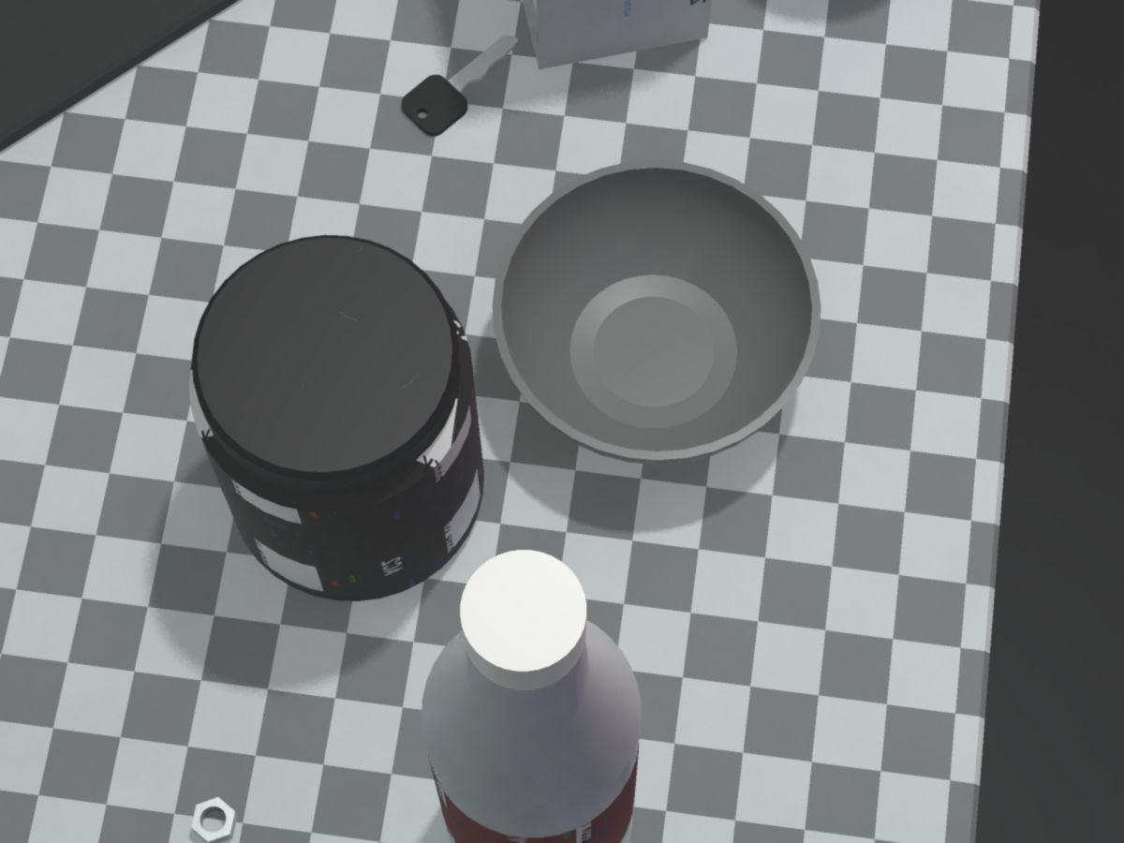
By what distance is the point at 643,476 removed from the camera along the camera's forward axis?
83.6cm

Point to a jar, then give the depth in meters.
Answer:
(339, 416), 0.721 meters

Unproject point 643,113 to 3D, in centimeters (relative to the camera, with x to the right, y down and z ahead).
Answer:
(3.0, -11.2, 88.8)

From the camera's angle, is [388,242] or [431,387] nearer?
[431,387]

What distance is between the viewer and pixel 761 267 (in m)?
0.841

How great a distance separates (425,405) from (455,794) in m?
0.123

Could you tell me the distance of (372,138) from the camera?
88.5 cm

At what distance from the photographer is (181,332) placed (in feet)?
2.813

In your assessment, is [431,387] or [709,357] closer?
[431,387]

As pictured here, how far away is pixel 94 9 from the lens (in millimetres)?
894

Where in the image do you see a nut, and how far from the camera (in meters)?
(211,807), 0.790 meters

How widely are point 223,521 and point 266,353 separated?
11.9 centimetres

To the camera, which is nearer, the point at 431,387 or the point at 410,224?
the point at 431,387

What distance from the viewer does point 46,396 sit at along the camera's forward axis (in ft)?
2.785

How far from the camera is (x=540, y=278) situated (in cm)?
84.1

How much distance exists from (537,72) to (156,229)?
0.150 metres

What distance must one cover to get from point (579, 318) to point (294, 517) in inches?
6.19

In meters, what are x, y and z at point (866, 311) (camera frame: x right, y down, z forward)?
(0.107, -0.039, 0.858)

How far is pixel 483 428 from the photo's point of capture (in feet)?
2.766
